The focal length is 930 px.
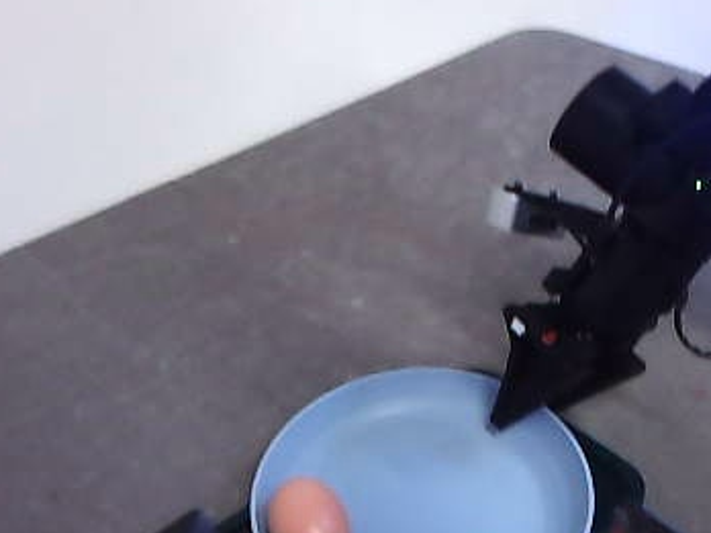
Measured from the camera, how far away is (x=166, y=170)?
3.015 ft

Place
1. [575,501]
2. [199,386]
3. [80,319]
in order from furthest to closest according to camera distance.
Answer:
[80,319], [199,386], [575,501]

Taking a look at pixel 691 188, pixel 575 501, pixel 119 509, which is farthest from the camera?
pixel 119 509

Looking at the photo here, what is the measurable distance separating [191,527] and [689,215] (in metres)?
0.43

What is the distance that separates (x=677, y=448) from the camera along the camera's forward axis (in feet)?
1.95

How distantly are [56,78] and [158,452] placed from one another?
35.4 centimetres

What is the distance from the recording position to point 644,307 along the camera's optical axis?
534 millimetres

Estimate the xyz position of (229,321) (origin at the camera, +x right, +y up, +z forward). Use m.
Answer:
(-0.098, -0.044, 0.736)

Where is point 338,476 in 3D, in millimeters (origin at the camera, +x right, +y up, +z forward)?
(-11, -134, 587)

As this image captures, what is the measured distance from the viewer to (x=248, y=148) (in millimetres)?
971

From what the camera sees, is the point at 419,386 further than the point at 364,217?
No

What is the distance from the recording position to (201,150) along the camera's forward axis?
3.073 feet

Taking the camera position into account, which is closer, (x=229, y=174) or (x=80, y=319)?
(x=80, y=319)

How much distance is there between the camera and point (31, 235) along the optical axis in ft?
2.79

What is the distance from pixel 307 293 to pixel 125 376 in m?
0.16

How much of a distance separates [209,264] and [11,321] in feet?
0.53

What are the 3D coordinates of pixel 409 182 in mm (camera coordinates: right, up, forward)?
(53, 81, 898)

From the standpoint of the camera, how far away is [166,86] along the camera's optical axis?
882 millimetres

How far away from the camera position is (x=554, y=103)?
1025 millimetres

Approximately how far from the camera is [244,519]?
1.861ft

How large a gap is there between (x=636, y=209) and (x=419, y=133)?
0.49 metres

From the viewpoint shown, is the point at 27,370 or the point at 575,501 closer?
the point at 575,501

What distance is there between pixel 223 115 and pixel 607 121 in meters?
0.51
